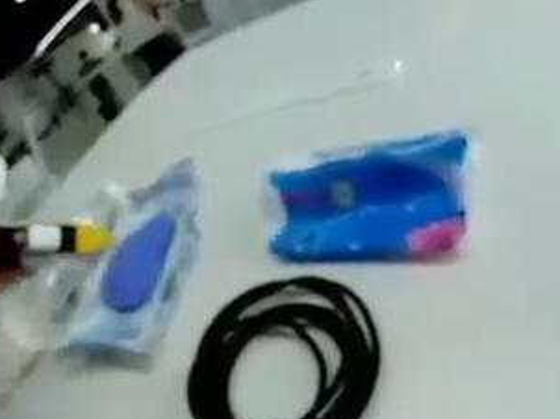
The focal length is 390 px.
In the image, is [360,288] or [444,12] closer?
[360,288]

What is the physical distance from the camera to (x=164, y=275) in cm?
30.7

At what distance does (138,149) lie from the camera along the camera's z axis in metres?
0.623

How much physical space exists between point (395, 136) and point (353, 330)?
0.578 feet

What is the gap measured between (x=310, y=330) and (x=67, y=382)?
23.1cm

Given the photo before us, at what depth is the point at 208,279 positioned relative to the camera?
0.938 feet

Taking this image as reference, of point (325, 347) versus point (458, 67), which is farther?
point (458, 67)

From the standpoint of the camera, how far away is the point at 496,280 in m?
0.176

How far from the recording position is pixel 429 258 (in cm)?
20.7

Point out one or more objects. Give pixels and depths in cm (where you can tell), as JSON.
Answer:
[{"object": "bottle", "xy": [12, 330], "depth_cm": 30.2}, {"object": "coiled black cable", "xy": [286, 362]}, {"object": "clear bag", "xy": [141, 256]}, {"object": "blue tissue packet", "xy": [375, 195], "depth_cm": 24.4}]

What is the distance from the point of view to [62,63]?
395.1cm

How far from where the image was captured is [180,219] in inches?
13.72

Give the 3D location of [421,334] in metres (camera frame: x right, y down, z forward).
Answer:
(0.070, 0.059, 0.176)

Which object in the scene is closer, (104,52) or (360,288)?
(360,288)

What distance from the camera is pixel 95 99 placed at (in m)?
4.124

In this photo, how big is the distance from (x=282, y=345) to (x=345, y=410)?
63mm

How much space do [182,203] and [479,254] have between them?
268 mm

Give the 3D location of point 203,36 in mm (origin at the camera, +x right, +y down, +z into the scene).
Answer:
(-568, -1359, 2788)
